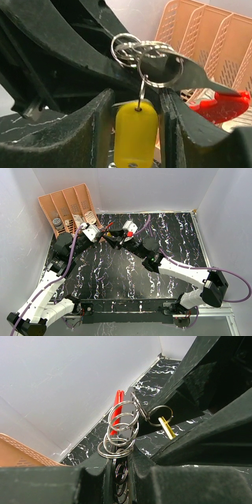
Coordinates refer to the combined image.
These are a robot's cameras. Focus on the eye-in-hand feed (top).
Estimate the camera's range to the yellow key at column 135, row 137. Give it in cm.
Approximately 12.7 cm.
